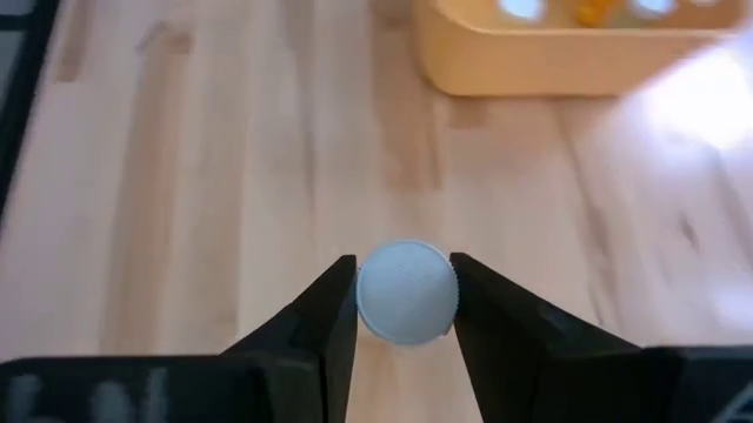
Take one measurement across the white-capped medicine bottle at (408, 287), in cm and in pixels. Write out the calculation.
Actual size ≈ 2.5 cm
Opposite edges: (408, 240), (408, 344)
Apparent size = 344 − 240 = 104 px
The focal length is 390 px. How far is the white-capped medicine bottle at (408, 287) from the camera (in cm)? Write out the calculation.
Depth = focal length × actual size / apparent size = 390 × 2.5 / 104 = 9.4 cm
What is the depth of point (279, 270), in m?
0.231
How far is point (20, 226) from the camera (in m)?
0.227
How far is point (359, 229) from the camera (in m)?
0.243
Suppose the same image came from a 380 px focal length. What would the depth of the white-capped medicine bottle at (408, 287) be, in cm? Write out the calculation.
Depth = focal length × actual size / apparent size = 380 × 2.5 / 104 = 9.1 cm
